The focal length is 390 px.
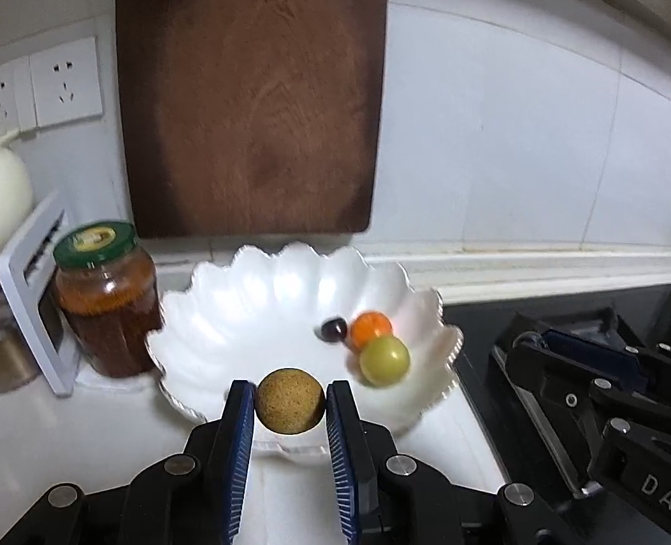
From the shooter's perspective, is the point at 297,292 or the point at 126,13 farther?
the point at 297,292

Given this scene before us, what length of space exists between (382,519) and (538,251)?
596 millimetres

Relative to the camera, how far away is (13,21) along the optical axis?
0.25 meters

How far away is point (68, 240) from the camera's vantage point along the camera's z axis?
0.972 ft

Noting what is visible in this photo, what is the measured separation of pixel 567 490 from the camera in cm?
26.7

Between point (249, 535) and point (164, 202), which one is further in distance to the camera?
point (164, 202)

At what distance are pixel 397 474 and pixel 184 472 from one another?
0.149 feet

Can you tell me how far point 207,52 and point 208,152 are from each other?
10.4cm

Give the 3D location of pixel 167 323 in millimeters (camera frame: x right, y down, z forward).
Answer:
(-157, 48, 342)

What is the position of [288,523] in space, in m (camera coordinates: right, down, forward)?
(-0.031, 0.187, 0.249)

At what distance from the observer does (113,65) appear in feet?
1.04

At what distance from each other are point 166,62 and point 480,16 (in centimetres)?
35.1

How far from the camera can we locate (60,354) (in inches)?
12.28

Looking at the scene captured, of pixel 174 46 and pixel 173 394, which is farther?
pixel 174 46

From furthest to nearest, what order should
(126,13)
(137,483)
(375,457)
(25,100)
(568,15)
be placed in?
(568,15), (25,100), (126,13), (375,457), (137,483)

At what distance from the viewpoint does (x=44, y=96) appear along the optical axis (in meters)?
0.31

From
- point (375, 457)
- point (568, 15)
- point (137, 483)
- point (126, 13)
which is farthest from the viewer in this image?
point (568, 15)

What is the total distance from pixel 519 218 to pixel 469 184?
10.8 centimetres

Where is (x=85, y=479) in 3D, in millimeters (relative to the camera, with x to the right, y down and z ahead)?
(-207, 175, 247)

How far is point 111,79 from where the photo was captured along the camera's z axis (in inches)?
12.83

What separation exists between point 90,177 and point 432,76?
409 mm

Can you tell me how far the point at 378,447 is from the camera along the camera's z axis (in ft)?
0.29

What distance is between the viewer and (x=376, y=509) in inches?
2.74
